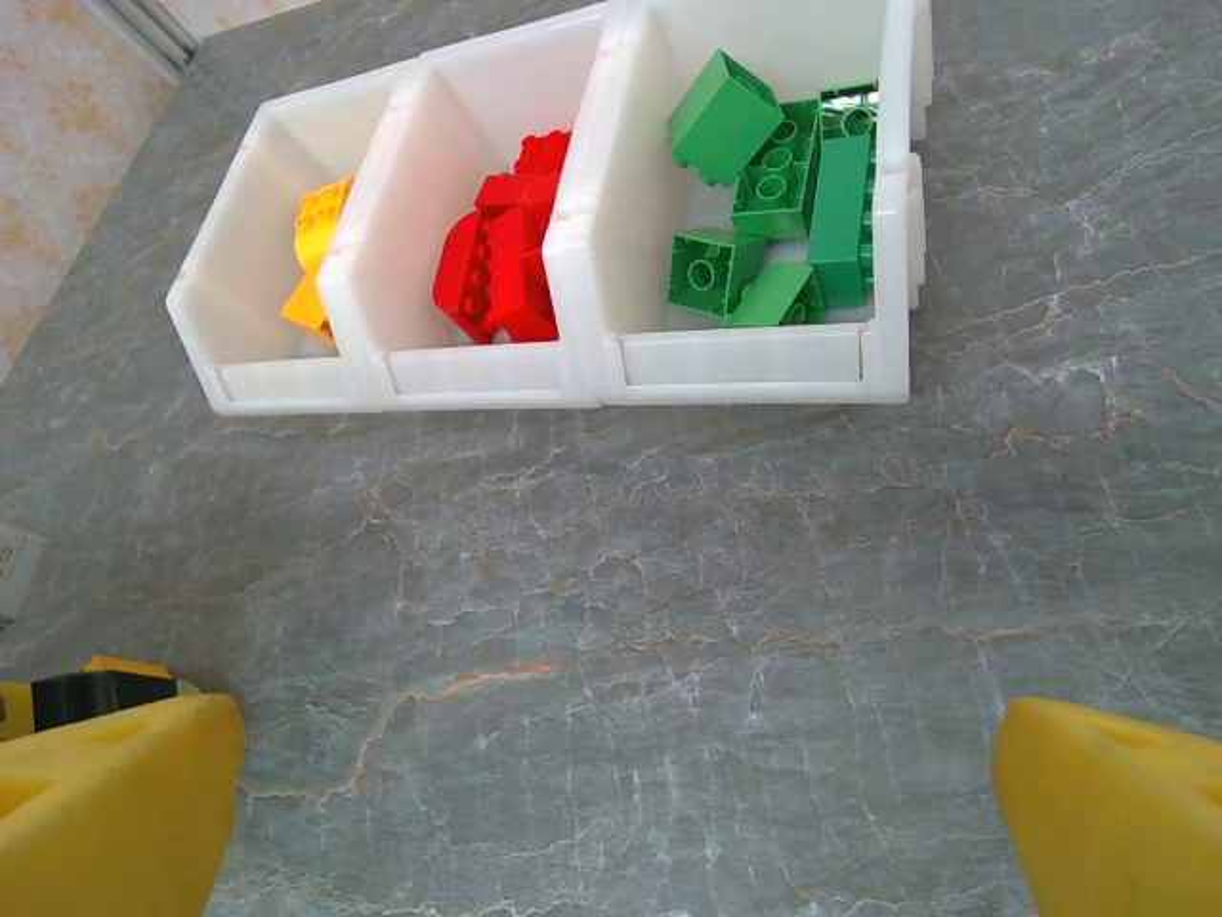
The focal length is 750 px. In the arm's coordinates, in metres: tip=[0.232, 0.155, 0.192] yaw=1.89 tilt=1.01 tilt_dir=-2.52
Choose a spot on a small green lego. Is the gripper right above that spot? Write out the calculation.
Small green lego: pixel (774, 195)
Where the gripper would land: (858, 799)
Error right in the picture: about 0.004 m
Error up in the picture: about 0.237 m
Picture right, in the arm's axes = (cos(yaw), sin(yaw)) = (cos(1.89), sin(1.89)) = (-0.314, 0.949)
Picture up, in the arm's axes = (-sin(yaw), cos(yaw)) = (-0.949, -0.314)
Move = error right * picture right + error up * picture up = 0.004 * (-0.314, 0.949) + 0.237 * (-0.949, -0.314) = (-0.226, -0.071) m
New position = tip + move = (0.232, 0.155) + (-0.226, -0.071) = (0.006, 0.084) m
Distance to move = sqrt((-0.226)^2 + (-0.071)^2) = 0.237 m
Lined up (within 0.02 m)? 0.237 >= 0.02, so no
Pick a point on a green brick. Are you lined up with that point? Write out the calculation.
Green brick: pixel (728, 115)
Where the gripper would land: (858, 799)
Error right in the picture: about -0.006 m
Error up in the picture: about 0.257 m
Picture right, in the arm's axes = (cos(yaw), sin(yaw)) = (cos(1.89), sin(1.89)) = (-0.314, 0.949)
Picture up, in the arm's axes = (-sin(yaw), cos(yaw)) = (-0.949, -0.314)
Move = error right * picture right + error up * picture up = -0.006 * (-0.314, 0.949) + 0.257 * (-0.949, -0.314) = (-0.242, -0.086) m
New position = tip + move = (0.232, 0.155) + (-0.242, -0.086) = (-0.010, 0.069) m
Distance to move = sqrt((-0.242)^2 + (-0.086)^2) = 0.257 m
Lined up (within 0.02 m)? 0.257 >= 0.02, so no
